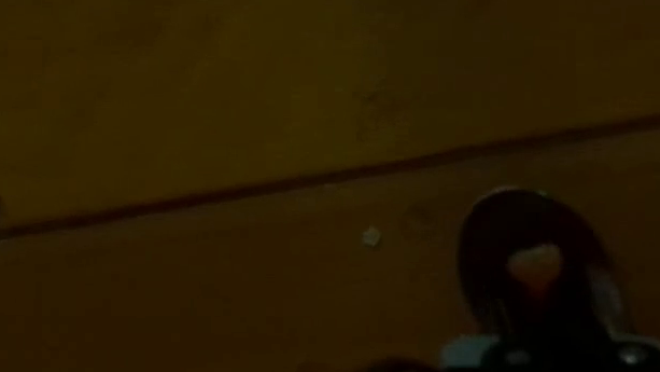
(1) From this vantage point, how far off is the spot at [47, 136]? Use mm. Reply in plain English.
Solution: Somewhere near 219 mm.
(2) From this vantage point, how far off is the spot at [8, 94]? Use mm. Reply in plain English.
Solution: Somewhere near 223 mm.
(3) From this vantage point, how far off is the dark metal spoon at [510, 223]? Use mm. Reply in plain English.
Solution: Somewhere near 183 mm.
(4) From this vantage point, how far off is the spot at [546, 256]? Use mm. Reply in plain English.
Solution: Somewhere near 175 mm.
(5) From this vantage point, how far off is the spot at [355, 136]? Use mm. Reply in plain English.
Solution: Somewhere near 197 mm.
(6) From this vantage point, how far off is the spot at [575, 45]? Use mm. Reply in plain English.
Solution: Somewhere near 186 mm.
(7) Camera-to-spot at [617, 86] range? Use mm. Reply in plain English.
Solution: 182 mm.
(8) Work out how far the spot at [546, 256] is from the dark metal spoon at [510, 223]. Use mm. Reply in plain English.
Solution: It's about 12 mm.
